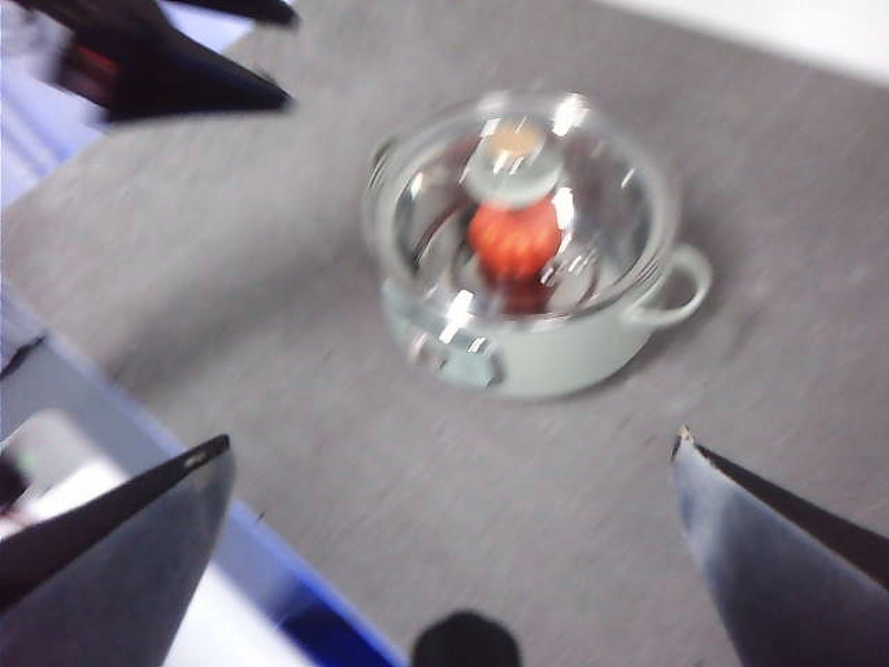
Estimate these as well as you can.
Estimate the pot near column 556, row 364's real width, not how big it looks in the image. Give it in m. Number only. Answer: 0.240
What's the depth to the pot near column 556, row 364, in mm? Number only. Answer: 471
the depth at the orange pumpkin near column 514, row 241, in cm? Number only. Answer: 51.0
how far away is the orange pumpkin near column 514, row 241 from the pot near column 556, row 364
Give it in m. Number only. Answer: 0.110
